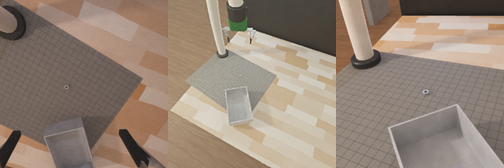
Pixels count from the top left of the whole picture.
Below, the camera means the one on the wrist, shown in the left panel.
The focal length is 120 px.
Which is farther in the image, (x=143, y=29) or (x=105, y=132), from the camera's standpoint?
(x=105, y=132)

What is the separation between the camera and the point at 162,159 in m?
0.51

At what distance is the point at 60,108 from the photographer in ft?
1.32

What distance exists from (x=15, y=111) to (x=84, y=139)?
272 millimetres

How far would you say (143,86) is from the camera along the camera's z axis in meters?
0.42

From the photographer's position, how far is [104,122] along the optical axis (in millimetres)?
437

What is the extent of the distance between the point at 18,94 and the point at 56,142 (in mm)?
226

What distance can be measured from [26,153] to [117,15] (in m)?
0.58

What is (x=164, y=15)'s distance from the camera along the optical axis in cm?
37.5

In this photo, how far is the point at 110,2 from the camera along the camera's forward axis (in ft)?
1.13

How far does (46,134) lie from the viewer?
1.184 ft

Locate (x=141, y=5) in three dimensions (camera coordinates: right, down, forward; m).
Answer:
(0.163, -0.225, 0.359)

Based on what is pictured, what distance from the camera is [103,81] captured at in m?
0.40

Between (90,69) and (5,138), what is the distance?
0.40 m

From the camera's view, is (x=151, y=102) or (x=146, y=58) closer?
(x=146, y=58)

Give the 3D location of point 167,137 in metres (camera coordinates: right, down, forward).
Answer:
(0.307, 0.201, 0.485)

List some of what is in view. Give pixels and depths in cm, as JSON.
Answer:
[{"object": "nut", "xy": [65, 87], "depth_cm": 38.1}, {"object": "bin", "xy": [70, 148], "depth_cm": 44.3}]
